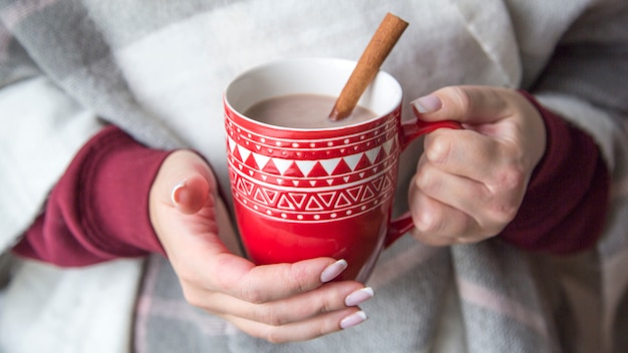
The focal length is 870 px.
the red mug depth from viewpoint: 40 cm
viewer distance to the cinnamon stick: 44 cm
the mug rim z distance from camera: 47 cm
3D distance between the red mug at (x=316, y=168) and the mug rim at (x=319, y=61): 9 cm
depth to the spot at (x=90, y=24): 54 cm
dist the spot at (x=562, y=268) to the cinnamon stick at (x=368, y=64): 26 cm
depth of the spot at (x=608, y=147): 56 cm
